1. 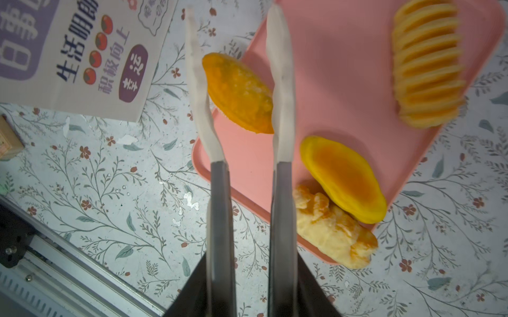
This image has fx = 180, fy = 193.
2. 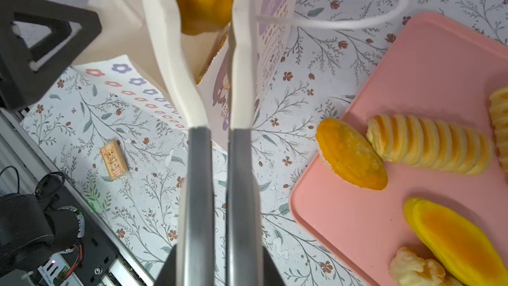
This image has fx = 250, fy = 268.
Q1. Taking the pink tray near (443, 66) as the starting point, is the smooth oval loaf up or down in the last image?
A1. Down

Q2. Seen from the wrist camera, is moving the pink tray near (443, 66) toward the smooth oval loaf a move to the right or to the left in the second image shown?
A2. Left

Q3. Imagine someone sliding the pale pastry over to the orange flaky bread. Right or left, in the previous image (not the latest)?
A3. Left

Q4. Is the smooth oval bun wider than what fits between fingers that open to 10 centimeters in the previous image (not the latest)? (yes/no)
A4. No

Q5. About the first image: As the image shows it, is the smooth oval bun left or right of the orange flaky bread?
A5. Right

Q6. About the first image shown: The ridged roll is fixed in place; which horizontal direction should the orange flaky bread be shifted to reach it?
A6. Right

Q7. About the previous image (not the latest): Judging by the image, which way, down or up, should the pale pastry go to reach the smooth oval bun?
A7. Up

